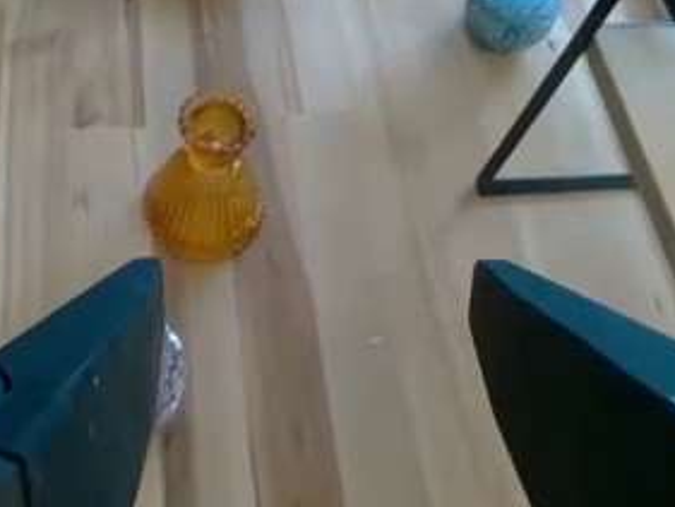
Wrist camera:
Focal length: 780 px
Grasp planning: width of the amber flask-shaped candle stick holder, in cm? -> 6cm
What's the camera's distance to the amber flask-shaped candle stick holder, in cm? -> 42cm
